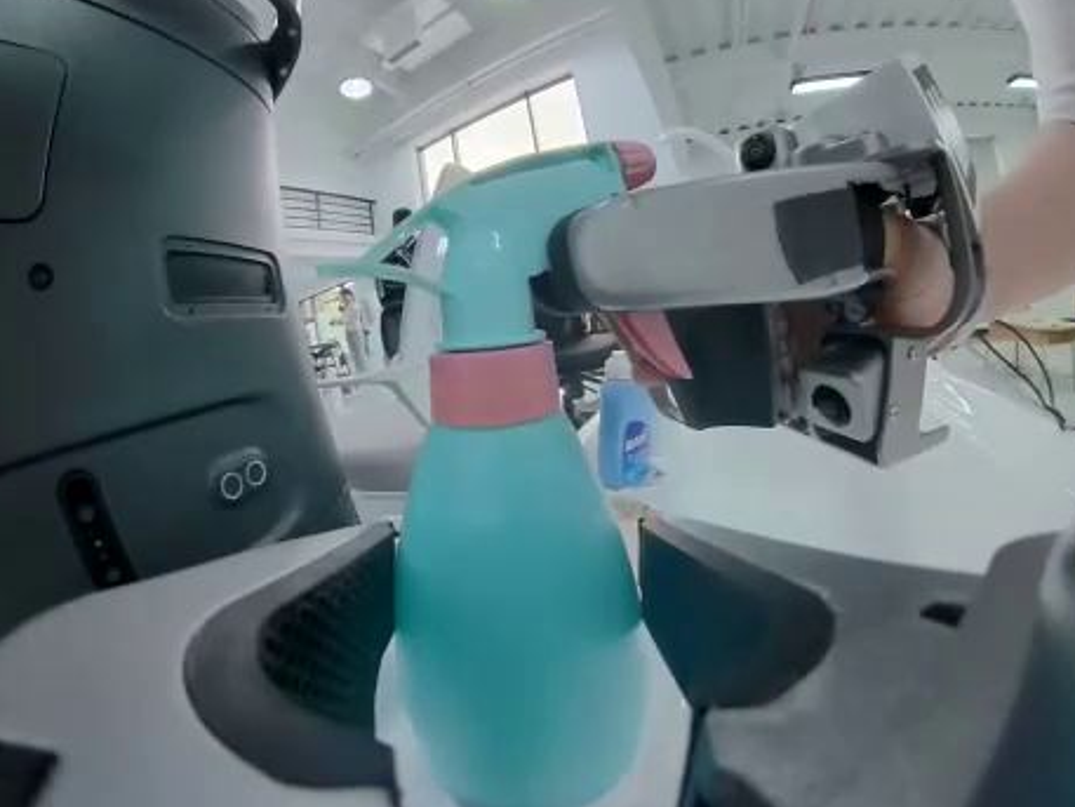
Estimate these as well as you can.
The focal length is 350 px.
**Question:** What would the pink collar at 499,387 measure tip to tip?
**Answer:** 36 millimetres

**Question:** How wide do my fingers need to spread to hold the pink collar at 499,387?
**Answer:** 21 millimetres

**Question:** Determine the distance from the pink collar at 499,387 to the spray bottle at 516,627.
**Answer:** 67 millimetres

